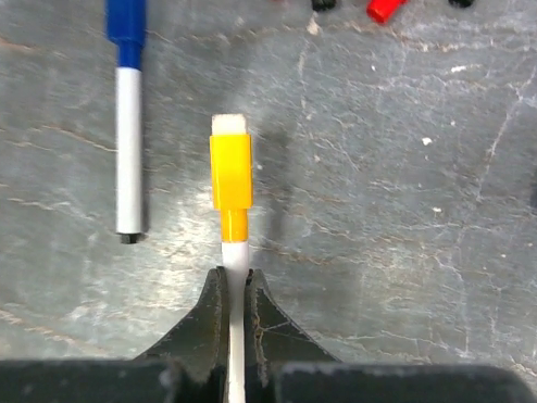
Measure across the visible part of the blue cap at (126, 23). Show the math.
True size ≈ 1.5 cm
Edges: (107, 23), (145, 23)
Apparent size = 145 - 107 = 38 px
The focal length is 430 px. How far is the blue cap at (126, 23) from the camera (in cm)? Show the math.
Depth = focal length × true size / apparent size = 430 × 1.5 / 38 = 17.0 cm
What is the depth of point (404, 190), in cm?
16.1
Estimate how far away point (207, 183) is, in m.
0.18
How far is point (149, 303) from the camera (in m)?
0.19
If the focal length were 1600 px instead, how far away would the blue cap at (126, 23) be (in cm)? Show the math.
Depth = focal length × true size / apparent size = 1600 × 1.5 / 38 = 63.2 cm
